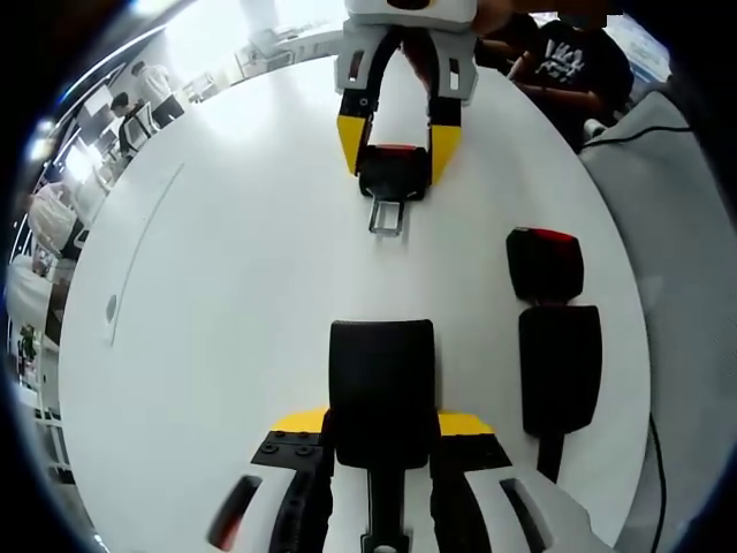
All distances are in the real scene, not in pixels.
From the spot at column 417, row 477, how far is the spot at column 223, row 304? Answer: 17.0 centimetres
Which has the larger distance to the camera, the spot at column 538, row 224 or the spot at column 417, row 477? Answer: The spot at column 538, row 224
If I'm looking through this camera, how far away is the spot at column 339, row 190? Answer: 17.8 centimetres
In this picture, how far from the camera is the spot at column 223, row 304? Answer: 15.1 centimetres
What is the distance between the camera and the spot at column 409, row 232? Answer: 16.0 centimetres
